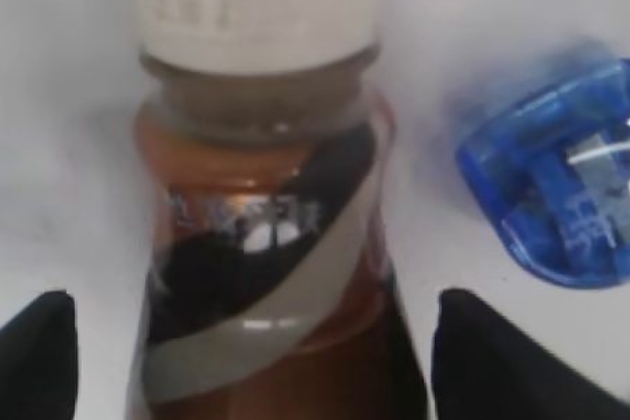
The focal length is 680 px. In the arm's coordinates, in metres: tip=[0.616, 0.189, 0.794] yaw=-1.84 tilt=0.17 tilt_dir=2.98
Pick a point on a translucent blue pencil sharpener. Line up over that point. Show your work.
Translucent blue pencil sharpener: pixel (573, 162)
Going straight down, the gripper lands at: (257, 339)
Gap right in the picture ≈ 0.053 m
Gap up in the picture ≈ 0.029 m
Picture right, in the arm's axes = (cos(yaw), sin(yaw)) = (cos(-1.84), sin(-1.84)) = (-0.266, -0.964)
Picture up, in the arm's axes = (-sin(yaw), cos(yaw)) = (0.964, -0.266)
Move = gap right × picture right + gap up × picture up = 0.053 × (-0.266, -0.964) + 0.029 × (0.964, -0.266) = (0.014, -0.059) m
Target = tip + move = (0.616, 0.189) + (0.014, -0.059) = (0.630, 0.130) m
Distance to move = √(0.014² + (-0.059)²) = 0.061 m
Lined up before moving (within 0.02 m)? 0.061 ≥ 0.02, so no
